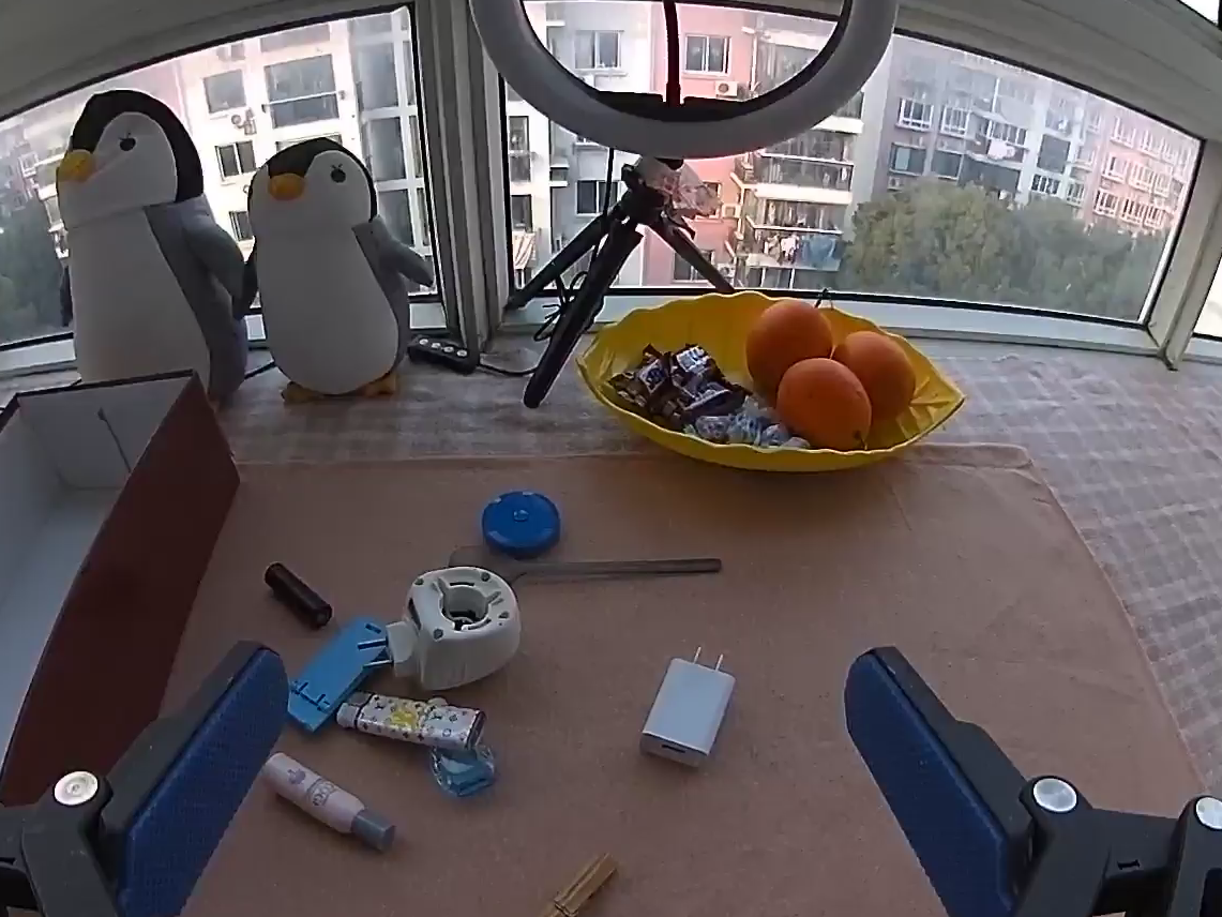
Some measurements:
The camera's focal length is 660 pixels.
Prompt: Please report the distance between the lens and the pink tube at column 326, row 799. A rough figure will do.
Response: 27 centimeters.

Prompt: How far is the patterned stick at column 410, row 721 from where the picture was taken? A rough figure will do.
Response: 30 centimeters.

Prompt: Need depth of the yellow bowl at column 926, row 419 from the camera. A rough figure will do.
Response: 47 centimeters.

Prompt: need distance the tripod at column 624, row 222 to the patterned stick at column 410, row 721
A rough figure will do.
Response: 38 centimeters.

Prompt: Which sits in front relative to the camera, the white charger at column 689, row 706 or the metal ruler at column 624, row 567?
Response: The white charger.

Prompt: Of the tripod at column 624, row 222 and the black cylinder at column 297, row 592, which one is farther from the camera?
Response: The tripod.

